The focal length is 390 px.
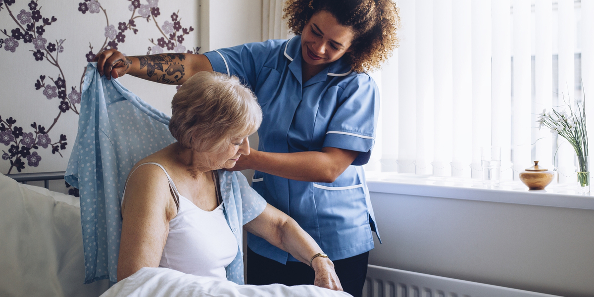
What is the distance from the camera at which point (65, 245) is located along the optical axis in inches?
49.1

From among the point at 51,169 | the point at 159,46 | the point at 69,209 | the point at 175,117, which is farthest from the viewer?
the point at 159,46

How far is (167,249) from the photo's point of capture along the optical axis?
41.9 inches

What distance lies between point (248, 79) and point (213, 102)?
547mm

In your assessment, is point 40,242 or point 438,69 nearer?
point 40,242

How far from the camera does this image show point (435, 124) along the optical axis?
76.7 inches

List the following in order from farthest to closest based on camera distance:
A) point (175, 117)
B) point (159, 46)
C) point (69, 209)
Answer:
1. point (159, 46)
2. point (69, 209)
3. point (175, 117)

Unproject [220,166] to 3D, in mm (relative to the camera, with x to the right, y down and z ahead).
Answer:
(-234, 55, 1188)

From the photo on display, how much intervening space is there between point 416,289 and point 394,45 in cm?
113

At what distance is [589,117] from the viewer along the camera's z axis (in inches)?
65.3

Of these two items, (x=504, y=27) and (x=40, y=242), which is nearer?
(x=40, y=242)

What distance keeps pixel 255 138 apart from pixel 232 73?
864 mm

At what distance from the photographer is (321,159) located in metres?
1.30

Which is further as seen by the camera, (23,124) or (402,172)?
(402,172)

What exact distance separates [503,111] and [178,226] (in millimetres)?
1545

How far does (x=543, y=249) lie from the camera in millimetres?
1625

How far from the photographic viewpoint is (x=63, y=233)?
126cm

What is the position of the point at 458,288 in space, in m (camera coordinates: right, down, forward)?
(0.71, 0.62, 1.71)

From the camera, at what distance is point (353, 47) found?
1.47 metres

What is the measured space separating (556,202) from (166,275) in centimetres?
151

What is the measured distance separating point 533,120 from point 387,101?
686 millimetres

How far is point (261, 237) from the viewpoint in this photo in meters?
1.42

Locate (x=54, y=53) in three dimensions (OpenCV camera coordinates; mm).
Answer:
(-956, -373, 1536)
